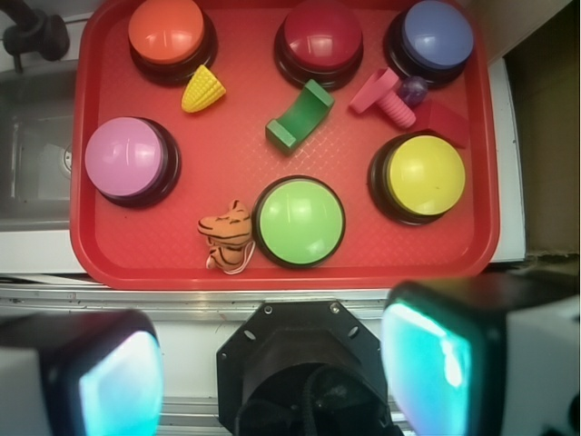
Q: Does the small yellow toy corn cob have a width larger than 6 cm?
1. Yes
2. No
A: 2.
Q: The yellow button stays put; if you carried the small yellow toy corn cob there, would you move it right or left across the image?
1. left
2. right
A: 2.
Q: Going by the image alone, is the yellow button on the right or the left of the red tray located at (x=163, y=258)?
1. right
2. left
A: 1.
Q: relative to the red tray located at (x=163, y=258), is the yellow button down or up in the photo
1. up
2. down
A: 1.
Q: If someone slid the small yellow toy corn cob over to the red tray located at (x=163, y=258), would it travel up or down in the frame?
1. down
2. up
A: 1.
